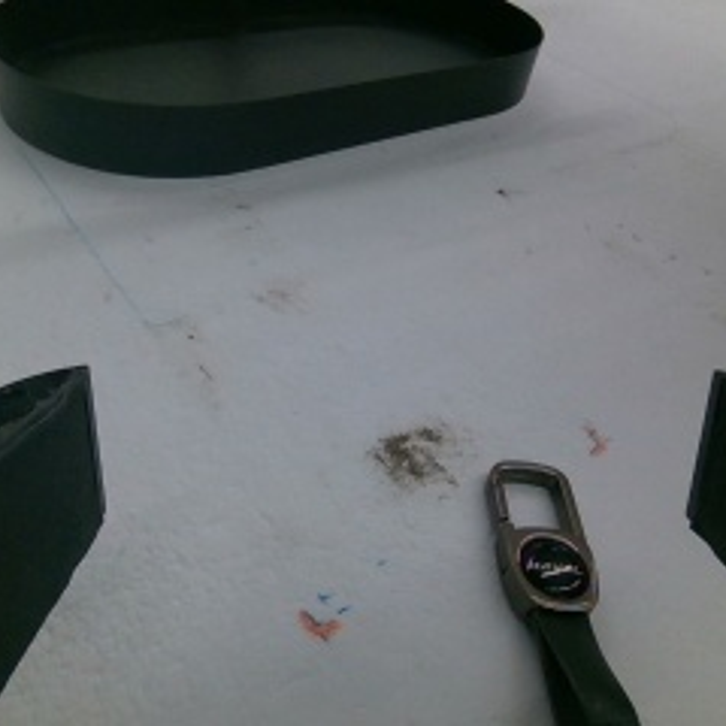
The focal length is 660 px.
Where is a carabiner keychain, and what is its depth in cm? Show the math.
Pixel: (539, 552)
Endpoints: (515, 608), (596, 585)
Size in pixels = sqrt((596 - 515)^2 + (608 - 585)^2) = 84 px
True size: about 1.9 cm
Distance from the camera = focal length * true size / size in pixels = 660 * 1.9 / 84 = 14.9 cm
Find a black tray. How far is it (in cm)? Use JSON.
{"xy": [149, 86], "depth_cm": 31.9}
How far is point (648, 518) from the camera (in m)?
0.174
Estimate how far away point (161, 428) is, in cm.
17.5
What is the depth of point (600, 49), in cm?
45.2
